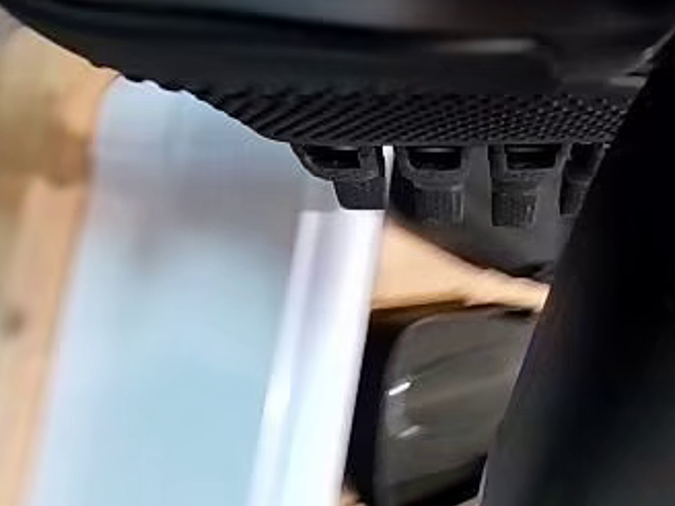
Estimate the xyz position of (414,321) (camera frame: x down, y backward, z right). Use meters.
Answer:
(0.045, -0.405, 0.050)

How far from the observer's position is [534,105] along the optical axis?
79mm

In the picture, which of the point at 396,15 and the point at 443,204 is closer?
the point at 396,15

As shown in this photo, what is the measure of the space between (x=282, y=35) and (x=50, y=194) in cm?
48.5

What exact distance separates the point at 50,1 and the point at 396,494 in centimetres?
37.4

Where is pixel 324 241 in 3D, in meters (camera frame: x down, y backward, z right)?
(-0.005, -0.319, -0.005)

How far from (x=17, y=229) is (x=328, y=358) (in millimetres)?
320

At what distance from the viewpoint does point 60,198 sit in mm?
503

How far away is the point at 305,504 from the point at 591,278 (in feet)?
0.827

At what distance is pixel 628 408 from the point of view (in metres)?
0.065

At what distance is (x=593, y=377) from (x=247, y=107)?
59 mm

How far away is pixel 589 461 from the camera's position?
0.233ft

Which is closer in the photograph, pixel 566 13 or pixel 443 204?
pixel 566 13

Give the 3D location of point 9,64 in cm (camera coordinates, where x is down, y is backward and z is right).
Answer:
(-14.3, -55.4, -24.3)

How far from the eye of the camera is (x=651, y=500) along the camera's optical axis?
0.067 m

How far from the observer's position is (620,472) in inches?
2.69

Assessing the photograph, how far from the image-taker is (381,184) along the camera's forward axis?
0.512 ft

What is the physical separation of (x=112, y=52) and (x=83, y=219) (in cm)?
46.4

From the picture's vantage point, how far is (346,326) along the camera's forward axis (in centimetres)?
29.0

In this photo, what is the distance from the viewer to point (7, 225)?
0.527m
